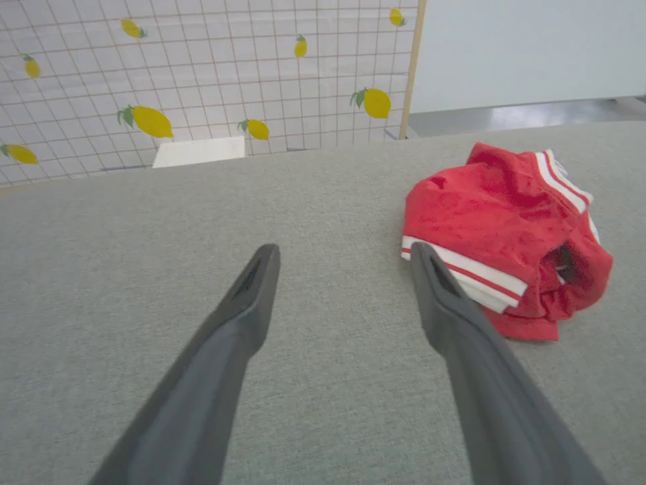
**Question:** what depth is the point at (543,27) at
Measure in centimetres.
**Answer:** Approximately 100.6 cm.

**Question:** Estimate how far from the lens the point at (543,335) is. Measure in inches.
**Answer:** It's roughly 8.7 in from the lens.

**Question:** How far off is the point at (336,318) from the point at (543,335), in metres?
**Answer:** That's roughly 0.143 m.

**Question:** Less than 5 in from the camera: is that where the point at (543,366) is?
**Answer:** No

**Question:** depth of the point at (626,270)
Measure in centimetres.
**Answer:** Roughly 26.9 cm.

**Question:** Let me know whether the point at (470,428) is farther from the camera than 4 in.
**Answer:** No

